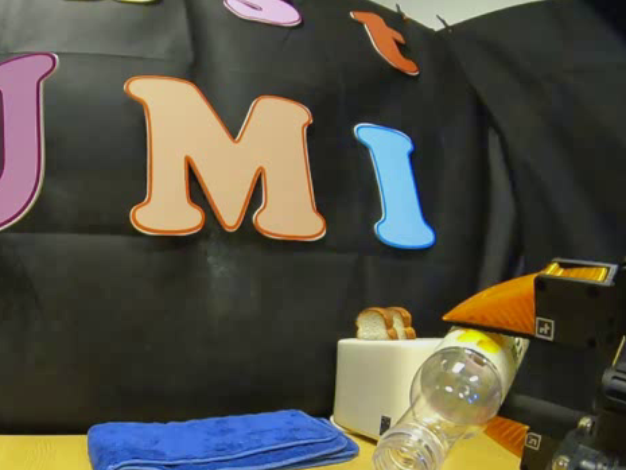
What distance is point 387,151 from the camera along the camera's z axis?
89.7 centimetres

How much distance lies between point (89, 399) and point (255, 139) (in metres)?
0.552

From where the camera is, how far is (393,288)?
81.2 centimetres

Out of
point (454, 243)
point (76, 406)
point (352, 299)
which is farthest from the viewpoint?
point (454, 243)

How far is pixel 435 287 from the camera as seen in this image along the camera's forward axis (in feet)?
2.833

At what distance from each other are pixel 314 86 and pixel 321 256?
0.399m

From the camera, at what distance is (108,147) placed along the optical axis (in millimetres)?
601

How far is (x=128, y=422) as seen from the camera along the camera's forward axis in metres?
0.505

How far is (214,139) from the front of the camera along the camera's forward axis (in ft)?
2.266

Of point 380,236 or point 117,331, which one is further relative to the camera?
point 380,236

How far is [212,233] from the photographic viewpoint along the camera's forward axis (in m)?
0.655

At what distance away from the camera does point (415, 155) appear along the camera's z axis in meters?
0.939

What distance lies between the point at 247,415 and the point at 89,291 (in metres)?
0.323

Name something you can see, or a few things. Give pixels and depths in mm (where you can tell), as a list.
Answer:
- clear water bottle [443,412]
- white toaster [384,379]: 573 mm
- folded blue towel [220,446]: 455 mm

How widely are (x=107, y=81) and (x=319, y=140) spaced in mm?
391

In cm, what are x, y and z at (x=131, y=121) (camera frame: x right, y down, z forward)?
(-26.4, -21.5, 63.1)

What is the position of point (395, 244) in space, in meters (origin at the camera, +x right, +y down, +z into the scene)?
(0.161, 0.012, 0.836)

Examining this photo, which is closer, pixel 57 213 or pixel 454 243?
pixel 57 213
